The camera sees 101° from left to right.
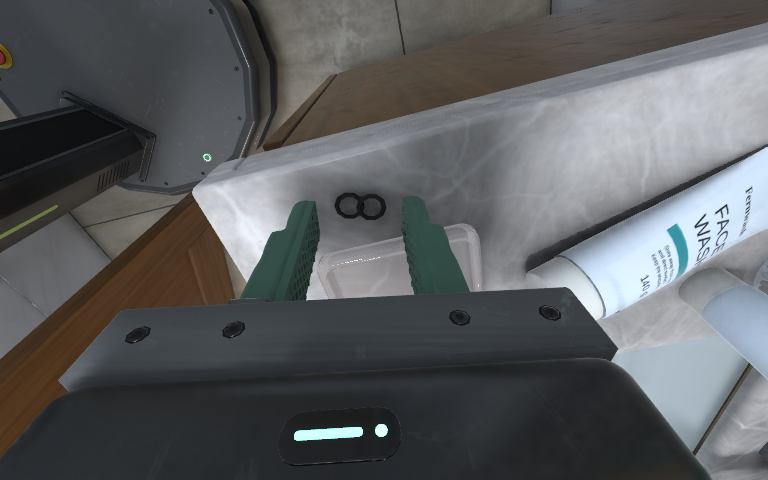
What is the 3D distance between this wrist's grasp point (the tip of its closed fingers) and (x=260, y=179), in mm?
55

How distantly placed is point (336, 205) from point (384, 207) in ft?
0.086

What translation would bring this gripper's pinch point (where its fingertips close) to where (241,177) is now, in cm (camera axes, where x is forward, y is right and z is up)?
(0.3, -6.2, 2.0)

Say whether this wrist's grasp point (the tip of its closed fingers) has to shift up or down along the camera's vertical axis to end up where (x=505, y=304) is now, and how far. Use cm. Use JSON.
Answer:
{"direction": "down", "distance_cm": 2.8}

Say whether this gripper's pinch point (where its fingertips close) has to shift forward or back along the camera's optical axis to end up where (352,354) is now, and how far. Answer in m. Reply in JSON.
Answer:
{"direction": "back", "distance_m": 0.099}

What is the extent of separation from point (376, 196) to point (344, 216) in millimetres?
22

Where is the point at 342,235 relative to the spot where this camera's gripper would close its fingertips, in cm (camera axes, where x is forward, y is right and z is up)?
(2.2, -1.2, -1.0)

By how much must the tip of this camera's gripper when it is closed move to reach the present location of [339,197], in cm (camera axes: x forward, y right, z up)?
(0.7, -1.2, 1.0)

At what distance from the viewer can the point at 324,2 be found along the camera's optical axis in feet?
2.637

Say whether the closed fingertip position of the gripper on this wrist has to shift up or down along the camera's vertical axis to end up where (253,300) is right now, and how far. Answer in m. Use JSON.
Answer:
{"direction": "down", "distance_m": 0.030}

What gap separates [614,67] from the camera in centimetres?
17.1

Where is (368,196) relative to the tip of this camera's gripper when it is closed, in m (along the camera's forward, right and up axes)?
(0.006, 0.004, 0.011)

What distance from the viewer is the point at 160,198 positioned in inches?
41.94

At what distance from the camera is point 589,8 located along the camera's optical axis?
1.892 ft

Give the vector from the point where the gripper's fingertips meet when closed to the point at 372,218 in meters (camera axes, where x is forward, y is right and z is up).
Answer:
(0.013, 0.006, -0.001)

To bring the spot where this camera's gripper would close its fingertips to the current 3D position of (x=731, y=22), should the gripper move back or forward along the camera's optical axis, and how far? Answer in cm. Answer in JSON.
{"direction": "forward", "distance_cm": 5.8}

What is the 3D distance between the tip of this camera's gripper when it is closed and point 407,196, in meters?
0.030

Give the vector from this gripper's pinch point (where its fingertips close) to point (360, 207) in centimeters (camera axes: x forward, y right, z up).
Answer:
(1.0, -0.1, 0.5)

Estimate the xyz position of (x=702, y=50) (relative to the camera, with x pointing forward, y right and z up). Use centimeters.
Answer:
(16.1, 16.2, 9.6)
